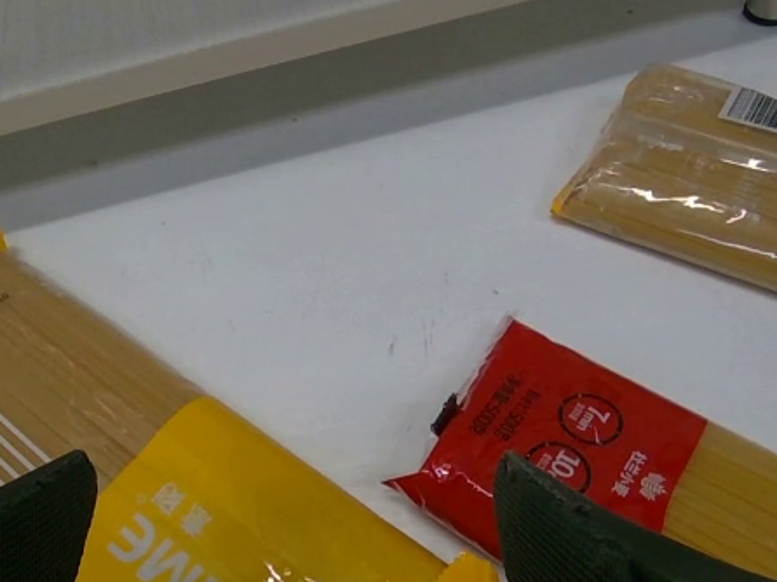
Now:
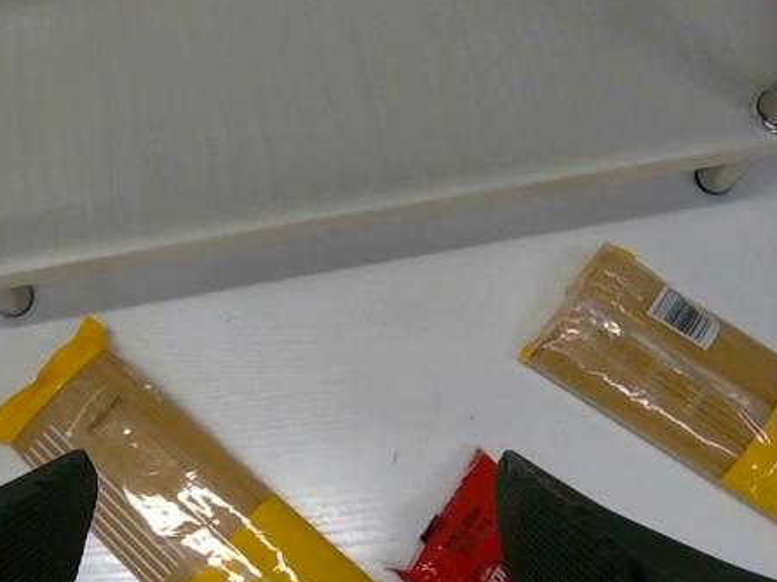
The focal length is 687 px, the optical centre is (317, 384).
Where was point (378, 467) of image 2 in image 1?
[368, 363]
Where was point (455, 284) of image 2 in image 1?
[453, 151]
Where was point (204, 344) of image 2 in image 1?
[133, 248]
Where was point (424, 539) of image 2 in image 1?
[437, 429]
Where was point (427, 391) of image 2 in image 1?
[429, 266]
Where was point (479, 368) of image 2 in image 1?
[498, 233]
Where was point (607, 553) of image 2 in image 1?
on the gripper
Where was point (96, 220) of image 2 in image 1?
out of view
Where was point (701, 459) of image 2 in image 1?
out of view
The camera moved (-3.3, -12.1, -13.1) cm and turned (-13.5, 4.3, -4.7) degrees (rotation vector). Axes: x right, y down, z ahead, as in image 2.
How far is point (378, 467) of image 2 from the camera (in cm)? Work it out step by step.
In image 1: (368, 363)
Lens distortion: small
Corrected for the turn = (368, 363) rotated by (13.5, -4.3, 4.7) degrees = (325, 199)
Parallax in y = 199 - 467 = -268 px
Pixels from centre = 199 - 384 = -185 px
Depth = (focal length * move down - pixels from centre * move ahead) / parallax = (687 * (-12.1) - (-185) * (-13.1)) / (-268) = (-8312.7 - 2423.5) / (-268) = -10736.2 / (-268) = 40.1 cm
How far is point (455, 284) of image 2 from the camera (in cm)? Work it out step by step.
In image 1: (453, 151)
Lens distortion: small
Corrected for the turn = (453, 151) rotated by (13.5, -4.3, 4.7) degrees = (440, -32)
Parallax in y = -32 - 284 = -316 px
Pixels from centre = -32 - 384 = -416 px
Depth = (focal length * move down - pixels from centre * move ahead) / parallax = (687 * (-12.1) - (-416) * (-13.1)) / (-316) = (-8312.7 - 5449.6) / (-316) = -13762.3 / (-316) = 43.6 cm
